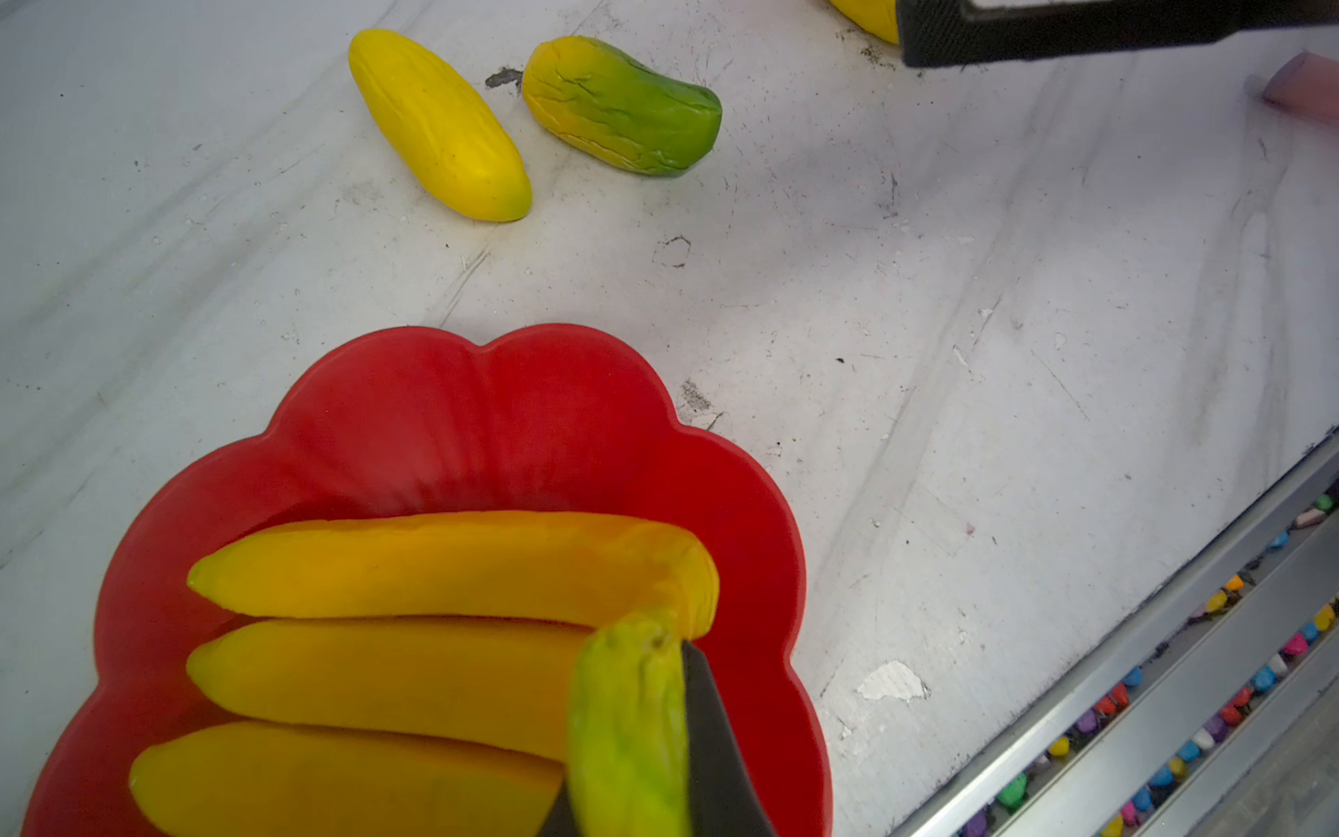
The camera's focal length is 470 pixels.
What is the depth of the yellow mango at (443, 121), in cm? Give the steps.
Real span ≈ 5.2 cm
Edges: (401, 155), (479, 94)
Span in the image = sqrt((479 - 401)^2 + (155 - 94)^2) = 99 px
Distance = focal length * real span / span in the image = 470 * 5.2 / 99 = 24.7 cm
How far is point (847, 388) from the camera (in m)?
0.247
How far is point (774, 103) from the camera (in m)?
0.313
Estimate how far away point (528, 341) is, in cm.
19.6
